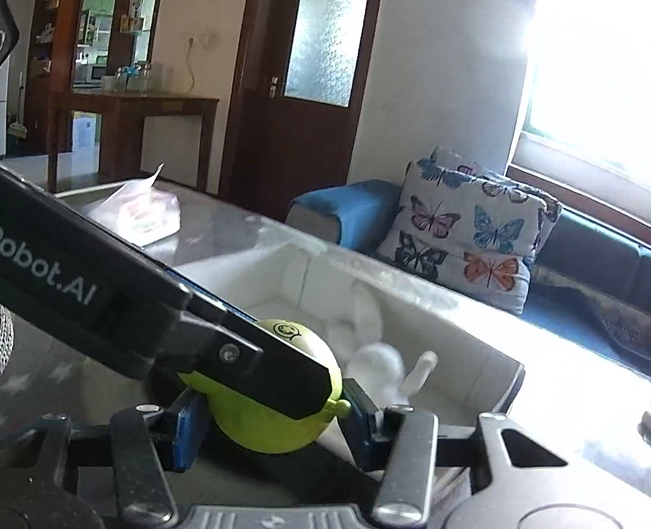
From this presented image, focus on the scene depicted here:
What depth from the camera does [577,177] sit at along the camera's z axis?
6.797ft

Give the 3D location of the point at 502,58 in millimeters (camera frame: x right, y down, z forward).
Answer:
(837, -945, 1674)

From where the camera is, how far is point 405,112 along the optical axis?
6.396ft

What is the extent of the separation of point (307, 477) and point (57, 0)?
4.825 m

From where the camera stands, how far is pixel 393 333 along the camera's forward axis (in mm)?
395

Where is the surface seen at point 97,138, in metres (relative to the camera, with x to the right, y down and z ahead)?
(-2.336, -1.360, 3.832)

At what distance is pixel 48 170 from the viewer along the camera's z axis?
7.591ft

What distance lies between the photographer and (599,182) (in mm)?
2018

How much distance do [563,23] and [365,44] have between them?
131.5cm

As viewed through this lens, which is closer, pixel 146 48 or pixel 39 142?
pixel 146 48

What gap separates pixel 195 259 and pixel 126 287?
480 millimetres

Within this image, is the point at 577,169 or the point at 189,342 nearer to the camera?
the point at 189,342

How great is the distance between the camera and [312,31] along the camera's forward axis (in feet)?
7.678

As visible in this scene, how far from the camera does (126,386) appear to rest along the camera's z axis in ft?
0.985

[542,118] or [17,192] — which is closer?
[17,192]

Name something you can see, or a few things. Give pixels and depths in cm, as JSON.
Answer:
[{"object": "tissue pack", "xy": [144, 210], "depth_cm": 52.3}, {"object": "rabbit", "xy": [379, 362], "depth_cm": 32.0}, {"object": "box", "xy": [491, 357], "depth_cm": 33.7}]

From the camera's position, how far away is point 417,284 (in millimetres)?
609

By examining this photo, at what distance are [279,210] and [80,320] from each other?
256.8cm
